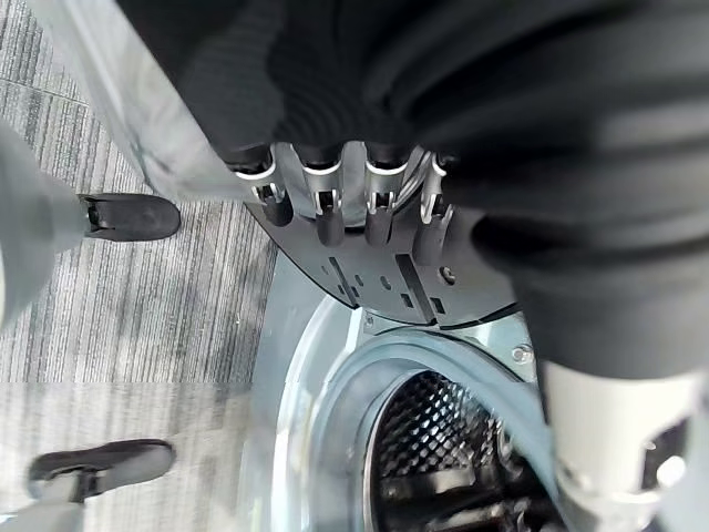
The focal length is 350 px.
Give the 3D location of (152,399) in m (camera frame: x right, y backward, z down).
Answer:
(-0.344, -0.567, 0.183)

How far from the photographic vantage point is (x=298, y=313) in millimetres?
462

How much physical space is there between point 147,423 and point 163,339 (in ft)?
0.470

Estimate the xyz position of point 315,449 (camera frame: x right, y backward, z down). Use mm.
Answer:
(-55, -405, 189)

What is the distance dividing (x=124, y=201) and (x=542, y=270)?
22.17 inches

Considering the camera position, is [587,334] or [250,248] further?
[250,248]

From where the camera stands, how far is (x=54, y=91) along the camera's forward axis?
45.4 centimetres

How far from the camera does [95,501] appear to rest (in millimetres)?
552

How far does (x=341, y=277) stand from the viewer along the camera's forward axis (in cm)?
25.5

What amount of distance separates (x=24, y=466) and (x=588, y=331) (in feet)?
2.443

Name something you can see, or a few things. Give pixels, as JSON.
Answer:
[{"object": "drum", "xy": [444, 442]}]

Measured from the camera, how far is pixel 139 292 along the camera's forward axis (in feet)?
1.758

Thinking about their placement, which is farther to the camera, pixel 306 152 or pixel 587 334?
pixel 306 152

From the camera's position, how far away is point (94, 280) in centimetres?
50.9

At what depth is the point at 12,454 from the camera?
496 mm

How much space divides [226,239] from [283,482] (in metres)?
0.379

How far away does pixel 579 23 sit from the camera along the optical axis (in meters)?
0.040

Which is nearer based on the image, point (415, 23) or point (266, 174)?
point (415, 23)
